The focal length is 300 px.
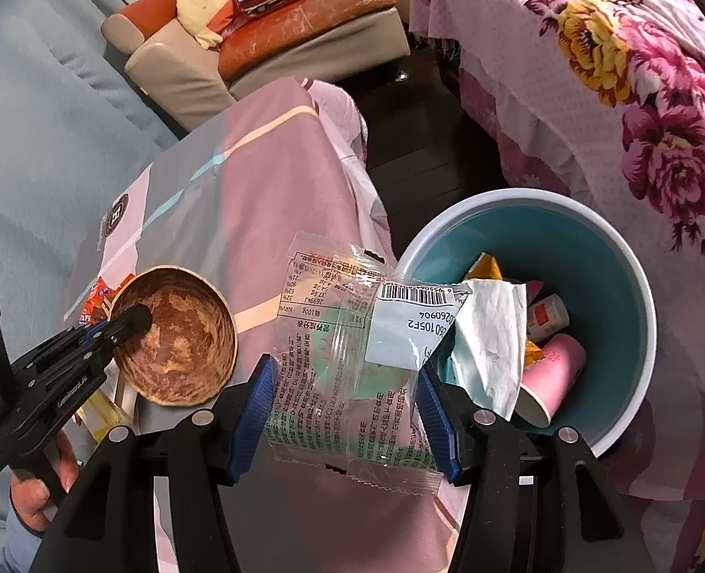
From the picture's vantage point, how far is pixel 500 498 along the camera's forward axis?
0.04m

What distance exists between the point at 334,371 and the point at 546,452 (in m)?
0.08

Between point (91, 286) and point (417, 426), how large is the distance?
1.694 feet

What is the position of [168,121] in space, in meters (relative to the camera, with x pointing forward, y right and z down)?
(0.832, -0.680, -0.615)

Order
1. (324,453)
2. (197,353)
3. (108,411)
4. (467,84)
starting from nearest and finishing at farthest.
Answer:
1. (324,453)
2. (197,353)
3. (108,411)
4. (467,84)

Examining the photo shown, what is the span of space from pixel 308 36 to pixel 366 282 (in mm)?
976

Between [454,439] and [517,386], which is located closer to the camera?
[454,439]

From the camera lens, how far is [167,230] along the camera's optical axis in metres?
0.29

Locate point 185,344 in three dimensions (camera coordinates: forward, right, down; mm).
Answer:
(200, -127, 44)

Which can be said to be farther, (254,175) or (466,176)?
(466,176)

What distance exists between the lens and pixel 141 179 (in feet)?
1.27

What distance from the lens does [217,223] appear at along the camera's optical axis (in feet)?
0.84

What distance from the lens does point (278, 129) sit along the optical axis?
27.9 centimetres

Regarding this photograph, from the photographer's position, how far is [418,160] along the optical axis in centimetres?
85.0

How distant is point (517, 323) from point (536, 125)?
285mm

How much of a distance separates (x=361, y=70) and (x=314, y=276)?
3.464 feet

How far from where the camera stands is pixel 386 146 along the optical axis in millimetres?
911

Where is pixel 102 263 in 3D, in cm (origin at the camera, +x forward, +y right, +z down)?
(35.2, -39.5, -3.6)

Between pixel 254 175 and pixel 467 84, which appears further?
pixel 467 84

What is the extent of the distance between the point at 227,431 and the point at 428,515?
130 mm

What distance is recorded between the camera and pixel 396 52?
81.4 centimetres

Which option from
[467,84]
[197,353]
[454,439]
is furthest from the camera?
[467,84]

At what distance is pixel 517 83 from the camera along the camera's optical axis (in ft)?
0.96
